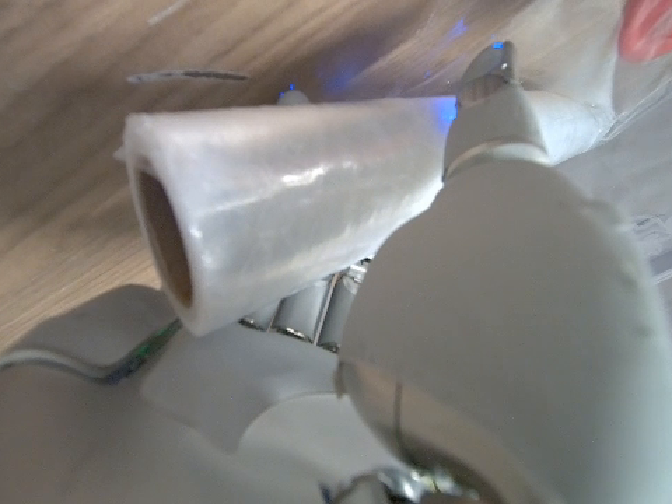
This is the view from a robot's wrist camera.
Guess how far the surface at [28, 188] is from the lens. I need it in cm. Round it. The surface at [28, 188] sits about 10 centimetres away.
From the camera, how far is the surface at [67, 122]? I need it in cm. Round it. 9 centimetres or so.
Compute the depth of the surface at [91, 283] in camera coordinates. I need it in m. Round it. That's 0.16 metres.
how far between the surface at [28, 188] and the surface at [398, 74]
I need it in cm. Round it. roughly 15 centimetres
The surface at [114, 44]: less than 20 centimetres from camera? yep
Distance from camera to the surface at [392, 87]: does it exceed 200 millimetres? nope
